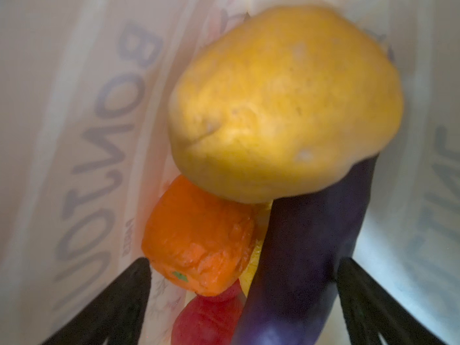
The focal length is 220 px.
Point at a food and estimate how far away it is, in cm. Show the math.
Position in the image: (199, 231)
Edge pixels: (149, 217), (248, 259)
Size in the image = sqrt((248 - 149)^2 + (259 - 217)^2) = 108 px
Actual size ≈ 5.8 cm
Distance = focal length * actual size / size in the image = 220 * 5.8 / 108 = 11.8 cm
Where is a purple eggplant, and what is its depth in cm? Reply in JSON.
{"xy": [315, 224], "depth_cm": 9.7}
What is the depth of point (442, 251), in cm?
10.2
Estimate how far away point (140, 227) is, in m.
0.12
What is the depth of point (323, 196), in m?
0.10
